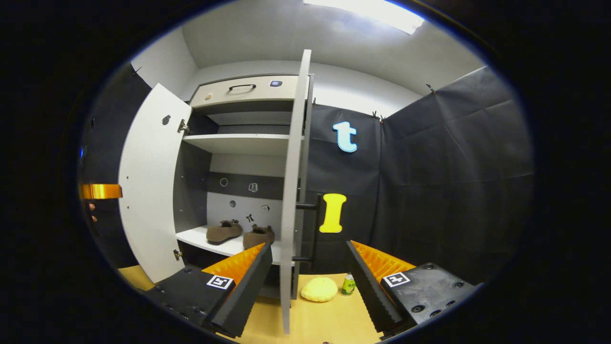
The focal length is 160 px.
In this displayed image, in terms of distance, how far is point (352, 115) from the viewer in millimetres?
1210

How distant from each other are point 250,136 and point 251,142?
0.176 feet

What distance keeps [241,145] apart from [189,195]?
357mm

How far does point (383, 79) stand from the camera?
166.1 centimetres

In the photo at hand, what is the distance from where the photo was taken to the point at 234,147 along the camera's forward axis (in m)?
0.608

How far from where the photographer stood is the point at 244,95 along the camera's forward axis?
18.84 inches

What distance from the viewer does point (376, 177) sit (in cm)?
112.6

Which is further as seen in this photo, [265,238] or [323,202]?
[323,202]

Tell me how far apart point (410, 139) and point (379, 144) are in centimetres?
30.8

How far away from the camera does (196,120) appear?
1.720 ft

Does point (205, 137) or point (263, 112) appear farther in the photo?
point (263, 112)

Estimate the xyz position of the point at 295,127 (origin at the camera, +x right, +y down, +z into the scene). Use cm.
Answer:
(-1.5, -7.1, 18.8)

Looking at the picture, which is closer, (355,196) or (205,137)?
(205,137)

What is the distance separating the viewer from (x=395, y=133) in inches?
43.75

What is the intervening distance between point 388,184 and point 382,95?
1288 mm

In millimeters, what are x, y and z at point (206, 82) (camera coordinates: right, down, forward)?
(-482, -509, 478)

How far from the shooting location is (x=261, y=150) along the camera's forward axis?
2.140 ft

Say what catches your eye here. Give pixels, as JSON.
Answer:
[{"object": "wooden floor", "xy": [333, 320]}, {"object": "small green can", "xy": [348, 284]}]
